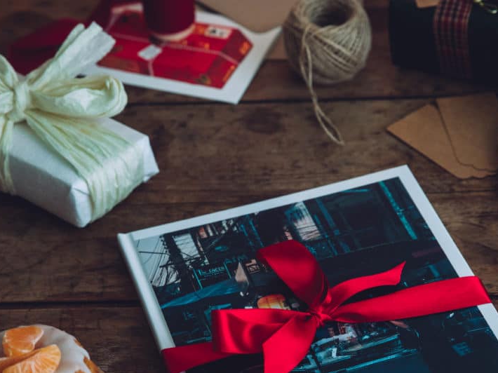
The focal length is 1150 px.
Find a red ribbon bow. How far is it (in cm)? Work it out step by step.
Location: (321, 305)
Edges: (164, 350), (475, 277)
Size in pixels = √((475 − 164)² + (350 − 277)²) = 319 px
Actual size ≈ 21.1 cm
Distance from the camera = focal length × actual size / size in pixels = 1150 × 21.1 / 319 = 76.1 cm
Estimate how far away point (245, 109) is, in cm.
92.6
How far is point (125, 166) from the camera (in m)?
0.82
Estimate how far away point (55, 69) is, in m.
0.84
